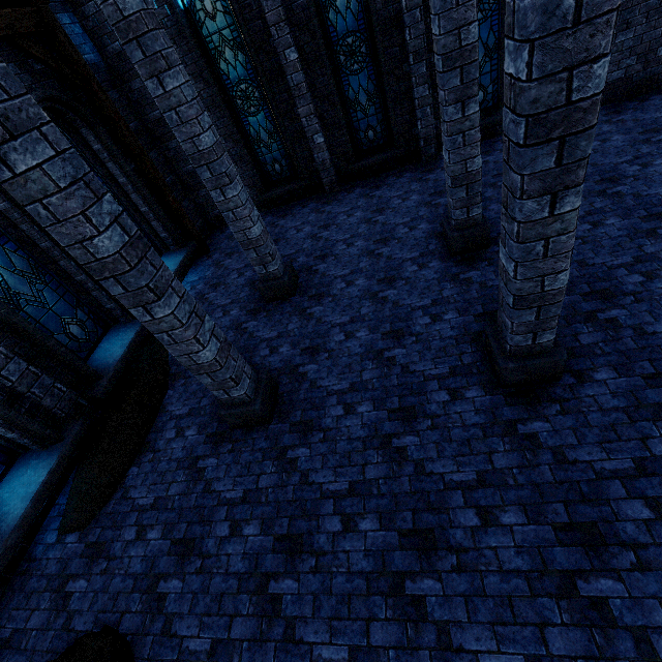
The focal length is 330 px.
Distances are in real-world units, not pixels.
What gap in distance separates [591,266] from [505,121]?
12.7 feet

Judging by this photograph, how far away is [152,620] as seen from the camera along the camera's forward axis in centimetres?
381

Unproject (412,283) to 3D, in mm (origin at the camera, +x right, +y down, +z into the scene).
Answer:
(1548, -897, 6309)

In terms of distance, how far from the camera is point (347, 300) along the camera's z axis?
6.60m

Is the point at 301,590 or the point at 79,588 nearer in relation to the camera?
the point at 301,590

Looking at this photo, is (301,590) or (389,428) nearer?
(301,590)

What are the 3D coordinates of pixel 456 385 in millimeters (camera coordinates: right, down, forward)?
(1737, 750, 4574)

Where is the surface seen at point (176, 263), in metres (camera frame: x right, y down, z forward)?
(-4.25, -1.86, 9.10)

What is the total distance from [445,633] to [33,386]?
6667 mm

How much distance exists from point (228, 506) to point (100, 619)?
6.06 ft

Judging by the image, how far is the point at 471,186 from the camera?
5539 millimetres

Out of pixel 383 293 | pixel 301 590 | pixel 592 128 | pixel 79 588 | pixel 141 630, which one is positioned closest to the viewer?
pixel 592 128

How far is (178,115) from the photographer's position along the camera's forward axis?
16.2ft

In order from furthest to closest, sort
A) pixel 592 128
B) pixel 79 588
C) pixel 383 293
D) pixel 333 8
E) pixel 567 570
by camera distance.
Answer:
pixel 333 8, pixel 383 293, pixel 79 588, pixel 567 570, pixel 592 128

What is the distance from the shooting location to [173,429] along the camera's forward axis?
574 centimetres

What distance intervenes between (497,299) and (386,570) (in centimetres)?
416

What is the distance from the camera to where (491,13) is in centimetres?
780

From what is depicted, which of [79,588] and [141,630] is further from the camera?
[79,588]

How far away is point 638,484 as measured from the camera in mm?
3229

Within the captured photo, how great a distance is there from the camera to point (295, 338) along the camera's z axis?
6.32m

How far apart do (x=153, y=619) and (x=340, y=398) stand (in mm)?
3398

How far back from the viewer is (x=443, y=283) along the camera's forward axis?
19.8ft

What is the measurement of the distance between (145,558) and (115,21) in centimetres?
694
